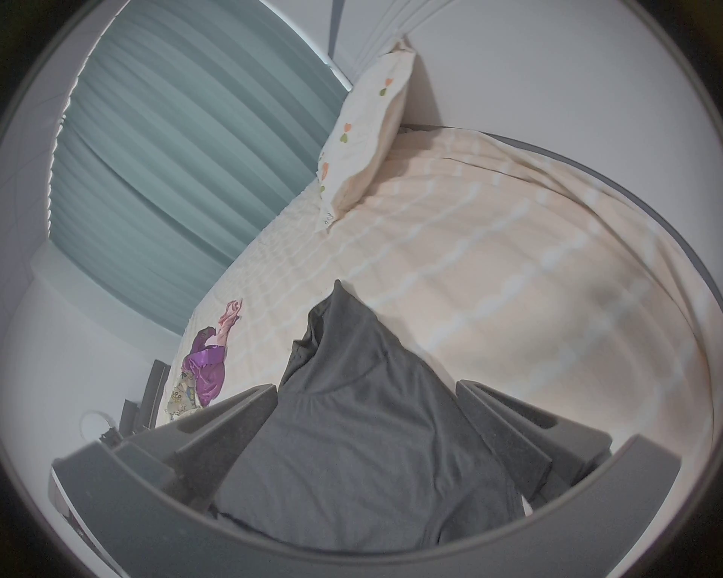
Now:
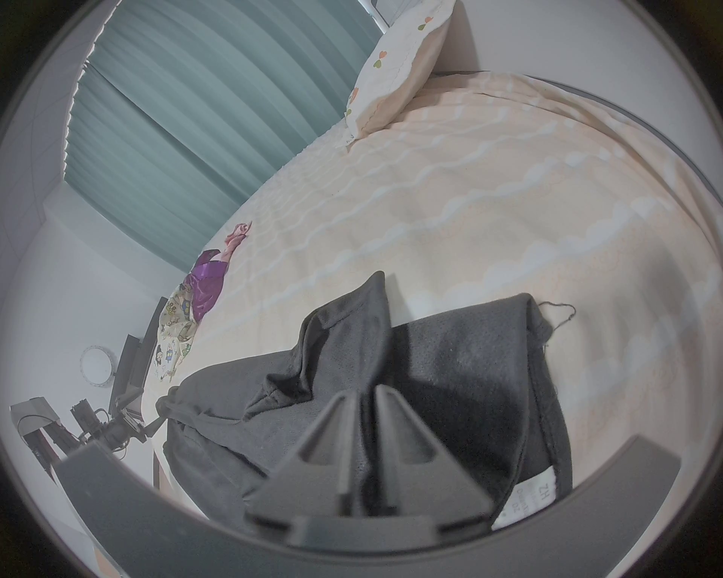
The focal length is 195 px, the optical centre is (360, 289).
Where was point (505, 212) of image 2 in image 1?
[485, 338]
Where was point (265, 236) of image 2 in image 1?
[260, 326]
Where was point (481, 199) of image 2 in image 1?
[462, 322]
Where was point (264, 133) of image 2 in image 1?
[241, 195]
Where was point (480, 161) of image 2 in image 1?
[459, 266]
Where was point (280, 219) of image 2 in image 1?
[272, 308]
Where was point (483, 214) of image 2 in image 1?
[465, 342]
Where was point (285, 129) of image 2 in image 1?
[262, 189]
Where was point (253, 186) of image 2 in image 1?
[237, 249]
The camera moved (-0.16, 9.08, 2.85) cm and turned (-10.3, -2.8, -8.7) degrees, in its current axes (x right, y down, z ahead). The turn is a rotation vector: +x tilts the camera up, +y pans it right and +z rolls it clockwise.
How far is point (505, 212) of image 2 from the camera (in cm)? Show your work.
Same point in image 1: (485, 338)
Lens distortion: too large to triangulate
Depth: about 12.2 cm
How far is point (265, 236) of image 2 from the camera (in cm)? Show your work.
Same point in image 1: (260, 326)
Lens distortion: too large to triangulate
Depth: about 39.2 cm
